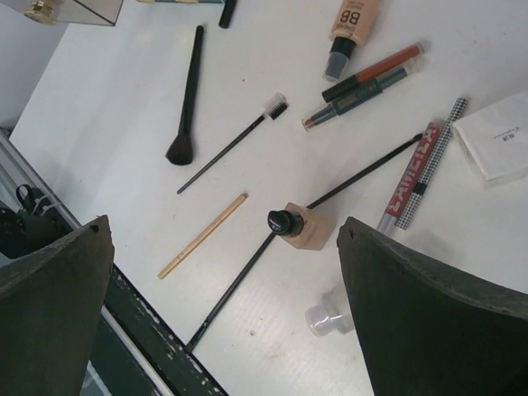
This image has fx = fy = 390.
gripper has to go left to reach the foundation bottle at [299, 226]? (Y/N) N.
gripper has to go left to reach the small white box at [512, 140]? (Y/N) N.
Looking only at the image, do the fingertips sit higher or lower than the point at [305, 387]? Higher.
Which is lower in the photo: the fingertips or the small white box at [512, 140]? The fingertips.
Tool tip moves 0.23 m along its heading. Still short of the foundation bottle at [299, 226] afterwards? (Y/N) N.
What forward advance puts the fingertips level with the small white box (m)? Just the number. 0.120
